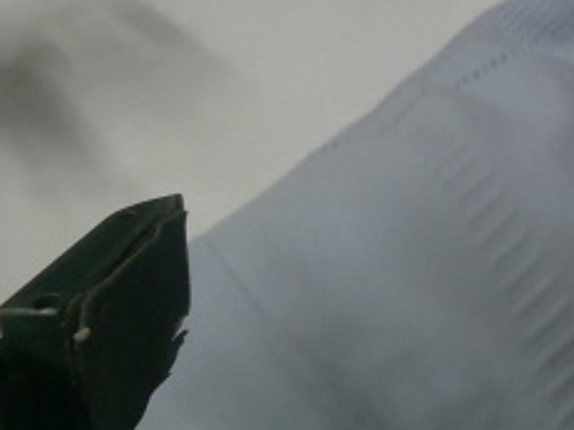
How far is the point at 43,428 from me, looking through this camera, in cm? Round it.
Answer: ~7 cm.
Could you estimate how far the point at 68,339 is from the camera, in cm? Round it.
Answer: ~7 cm.
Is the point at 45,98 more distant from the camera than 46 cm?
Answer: No.
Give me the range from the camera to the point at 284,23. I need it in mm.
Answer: ~345 mm.
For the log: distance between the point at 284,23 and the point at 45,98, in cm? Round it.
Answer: ~16 cm.
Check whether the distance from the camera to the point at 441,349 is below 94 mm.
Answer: No.
